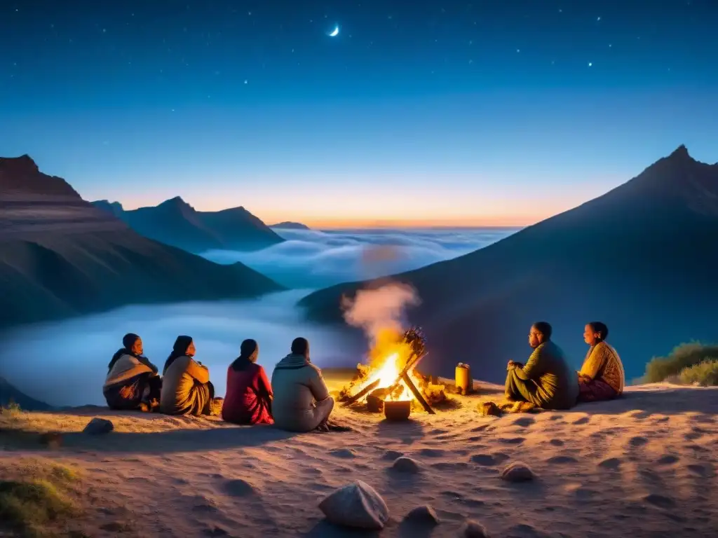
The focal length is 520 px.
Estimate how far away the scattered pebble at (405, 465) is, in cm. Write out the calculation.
Opposite edges: (391, 466), (420, 469)
Actual size: about 29.0 cm
Size in pixels = sqrt((420 - 391)^2 + (469 - 466)^2) = 29 px
Distance from the camera = focal length * actual size / size in pixels = 520 * 29.0 / 29 = 520.0 cm
